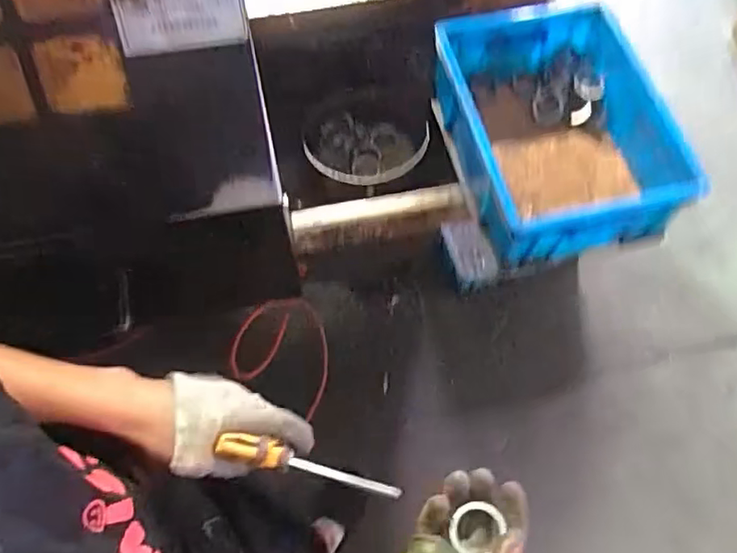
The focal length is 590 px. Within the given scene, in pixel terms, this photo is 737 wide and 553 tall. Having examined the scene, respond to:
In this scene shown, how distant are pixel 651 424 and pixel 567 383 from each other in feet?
0.804

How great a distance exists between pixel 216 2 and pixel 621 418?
136.3 cm

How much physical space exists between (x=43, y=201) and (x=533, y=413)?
1294 mm

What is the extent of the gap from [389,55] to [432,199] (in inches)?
9.52

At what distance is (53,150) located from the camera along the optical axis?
478 mm

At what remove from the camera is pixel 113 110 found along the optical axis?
1.522 feet

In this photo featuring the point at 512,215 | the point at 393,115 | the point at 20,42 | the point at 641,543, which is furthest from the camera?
the point at 641,543

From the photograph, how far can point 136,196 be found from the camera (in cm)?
51.9

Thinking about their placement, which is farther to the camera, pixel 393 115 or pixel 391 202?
pixel 393 115

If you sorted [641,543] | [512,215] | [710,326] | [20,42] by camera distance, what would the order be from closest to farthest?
[20,42], [512,215], [641,543], [710,326]

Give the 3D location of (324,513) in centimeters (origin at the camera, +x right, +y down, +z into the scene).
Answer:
(-9.9, 53.9, 134.9)

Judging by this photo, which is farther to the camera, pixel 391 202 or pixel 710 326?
pixel 710 326

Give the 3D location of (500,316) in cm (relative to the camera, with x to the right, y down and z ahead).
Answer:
(34.6, 10.5, 154.3)

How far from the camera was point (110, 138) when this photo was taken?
0.484 m

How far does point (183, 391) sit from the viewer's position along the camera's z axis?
0.475 m

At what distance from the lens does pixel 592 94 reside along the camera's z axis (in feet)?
2.814

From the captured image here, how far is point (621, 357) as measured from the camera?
4.951 feet

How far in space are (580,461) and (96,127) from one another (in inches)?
53.85

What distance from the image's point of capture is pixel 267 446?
0.471 meters

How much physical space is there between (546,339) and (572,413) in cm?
19.4

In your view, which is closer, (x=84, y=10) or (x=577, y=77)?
(x=84, y=10)

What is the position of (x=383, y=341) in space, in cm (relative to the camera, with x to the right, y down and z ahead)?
(4.1, 17.5, 158.5)

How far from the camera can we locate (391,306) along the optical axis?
5.160 feet
